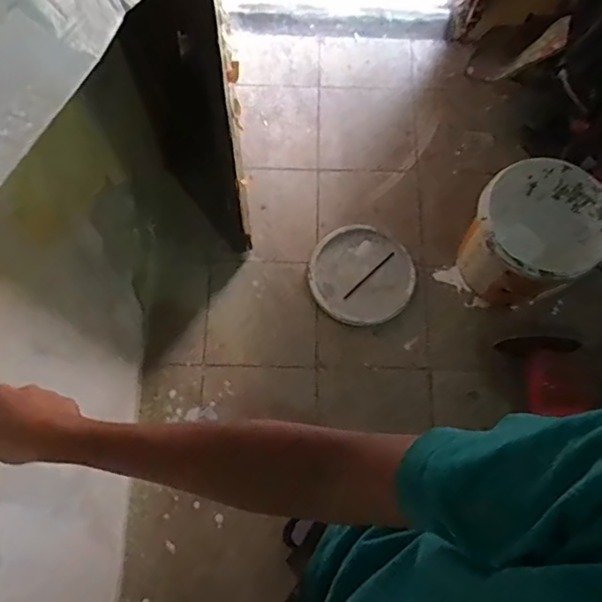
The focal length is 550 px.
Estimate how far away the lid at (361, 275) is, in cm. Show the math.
Opposite edges: (307, 275), (416, 275)
Real span ≈ 30.8 cm
Span in the image = 416 - 307 = 109 px
Distance from the camera = focal length · real span / span in the image = 550 · 30.8 / 109 = 155.4 cm
